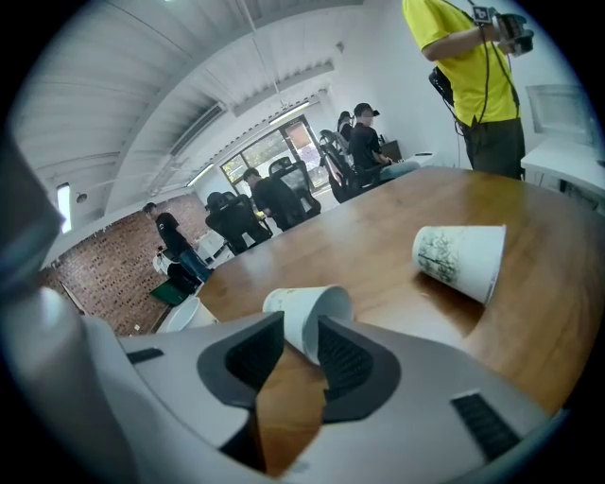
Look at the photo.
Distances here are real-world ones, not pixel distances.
- How far is the spot at pixel 255,337 from the spot at pixel 261,257? Reply in plain English.
- Straight-line distance, the spot at pixel 255,337 to the spot at pixel 261,257: 370 mm.
- i need the depth for the tipped cup seen at 304,317
Answer in a sentence.
- The tipped cup seen at 304,317 sits 101 mm from the camera.
- What depth does the camera see the spot at pixel 198,285 at? Answer in a sentence.
- Looking through the camera, the spot at pixel 198,285 is about 2765 mm away.
